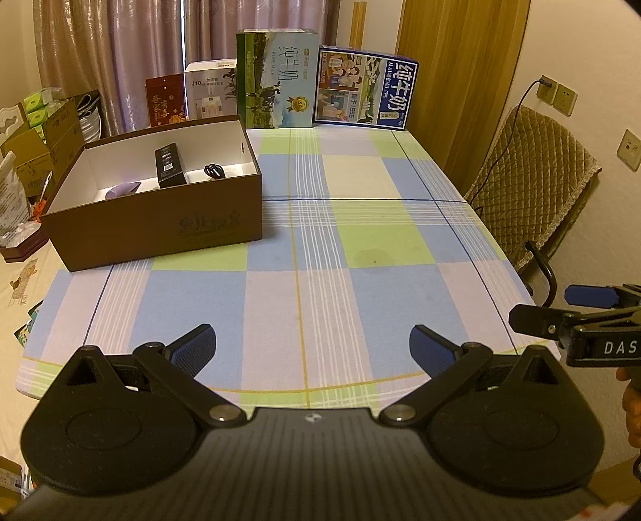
the open brown box located at (160, 225) z distance from camera: 37.2 centimetres.
deeper of the spot at pixel (359, 265) and the spot at pixel (137, 34): The spot at pixel (137, 34).
the spot at pixel (117, 193)-the spot at pixel (212, 106) closer to camera: The spot at pixel (117, 193).
measured distance the tilted black carton located at (171, 164) to the spot at pixel (86, 188): 21.2 centimetres.
